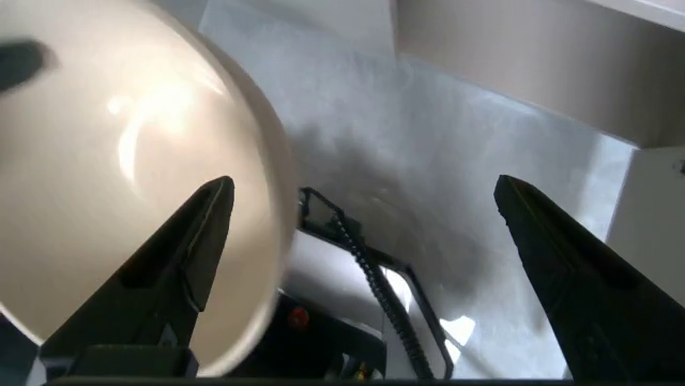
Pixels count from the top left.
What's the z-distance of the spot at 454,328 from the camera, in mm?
I'd estimate 692 millimetres.

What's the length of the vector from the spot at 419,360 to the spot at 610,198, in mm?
Just about 474 millimetres.

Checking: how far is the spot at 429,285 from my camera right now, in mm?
The depth is 694 millimetres.

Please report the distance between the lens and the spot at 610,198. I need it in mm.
Maybe 624 millimetres.

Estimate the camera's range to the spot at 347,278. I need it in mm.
Around 476 millimetres.

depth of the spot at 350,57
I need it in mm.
I'd say 681 millimetres.

